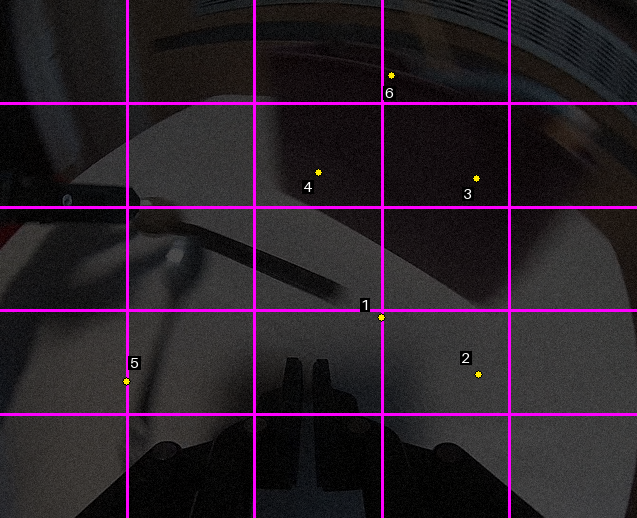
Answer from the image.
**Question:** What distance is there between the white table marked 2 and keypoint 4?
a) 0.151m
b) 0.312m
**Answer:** a)

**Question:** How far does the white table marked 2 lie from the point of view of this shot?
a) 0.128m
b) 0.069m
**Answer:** a)

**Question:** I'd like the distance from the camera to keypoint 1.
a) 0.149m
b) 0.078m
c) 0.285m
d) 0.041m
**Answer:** a)

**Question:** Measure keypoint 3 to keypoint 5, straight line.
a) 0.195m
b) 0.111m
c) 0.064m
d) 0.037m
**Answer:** a)

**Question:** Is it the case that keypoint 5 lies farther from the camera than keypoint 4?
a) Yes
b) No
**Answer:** b)

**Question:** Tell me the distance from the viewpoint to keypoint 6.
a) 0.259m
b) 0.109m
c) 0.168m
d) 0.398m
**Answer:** b)

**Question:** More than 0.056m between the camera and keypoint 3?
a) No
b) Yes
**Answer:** b)

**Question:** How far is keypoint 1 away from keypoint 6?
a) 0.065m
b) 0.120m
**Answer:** b)

